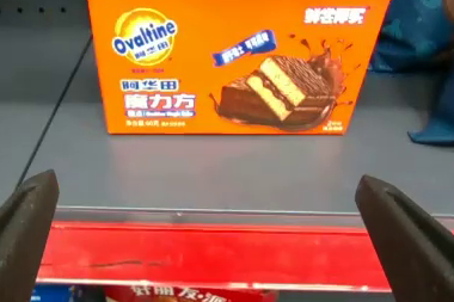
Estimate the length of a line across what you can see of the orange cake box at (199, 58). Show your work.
Actual size ~ 18.2 cm
Edge pixels: (97, 58), (368, 58)
Size in pixels = 368 - 97 = 271 px
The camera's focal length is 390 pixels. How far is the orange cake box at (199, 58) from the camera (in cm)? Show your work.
Depth = focal length * actual size / size in pixels = 390 * 18.2 / 271 = 26.2 cm
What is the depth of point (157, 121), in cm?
29.7
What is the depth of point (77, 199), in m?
0.249
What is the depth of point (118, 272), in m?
0.249
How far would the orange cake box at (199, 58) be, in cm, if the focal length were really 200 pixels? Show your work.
Depth = focal length * actual size / size in pixels = 200 * 18.2 / 271 = 13.4 cm
